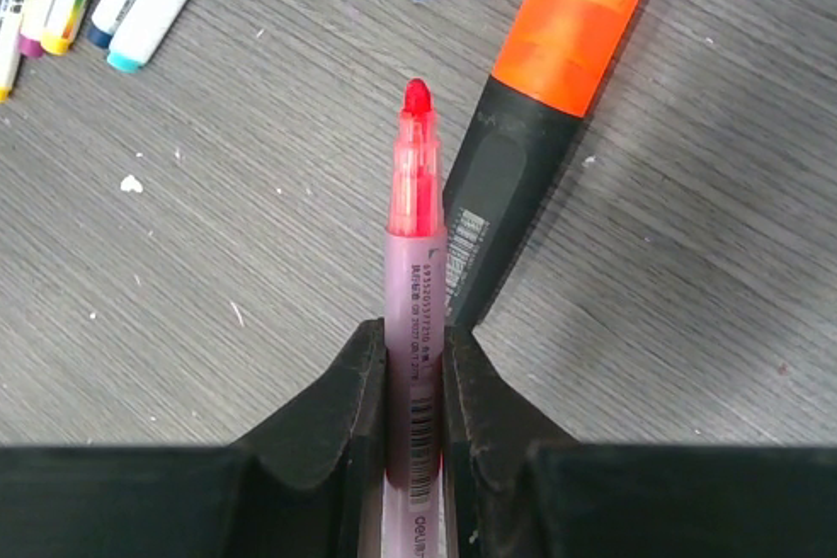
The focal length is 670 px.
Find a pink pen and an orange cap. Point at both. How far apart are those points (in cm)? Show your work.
Pink pen: at (417, 216), depth ≈ 11.7 cm
Orange cap: at (575, 12), depth ≈ 16.1 cm
Gap in the image plane ≈ 6.4 cm
Depth gap = 16.1 - 11.7 = 4.4 cm
Total distance = √(gap in the image plane² + depth gap²) = √(6.4² + 4.4²) = 7.8 cm
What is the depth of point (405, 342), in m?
0.12
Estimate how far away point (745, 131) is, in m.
0.17
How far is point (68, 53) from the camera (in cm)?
25.1
